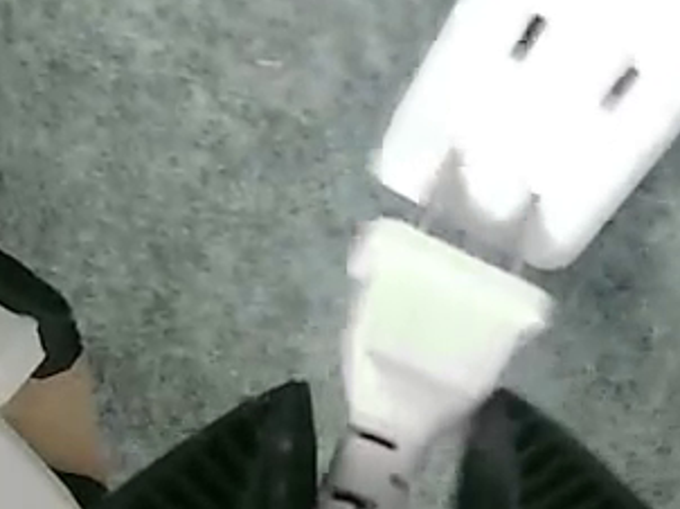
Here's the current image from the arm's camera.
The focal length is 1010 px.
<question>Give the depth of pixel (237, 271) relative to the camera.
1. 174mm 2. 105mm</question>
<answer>1</answer>
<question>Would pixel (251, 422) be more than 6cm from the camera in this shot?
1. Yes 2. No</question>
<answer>1</answer>
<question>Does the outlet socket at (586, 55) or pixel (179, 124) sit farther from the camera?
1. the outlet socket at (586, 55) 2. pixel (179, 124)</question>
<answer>2</answer>
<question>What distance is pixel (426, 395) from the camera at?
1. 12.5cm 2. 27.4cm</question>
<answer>1</answer>
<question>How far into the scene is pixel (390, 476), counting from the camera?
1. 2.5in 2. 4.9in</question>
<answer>2</answer>
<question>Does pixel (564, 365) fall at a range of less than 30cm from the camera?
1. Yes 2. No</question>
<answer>1</answer>
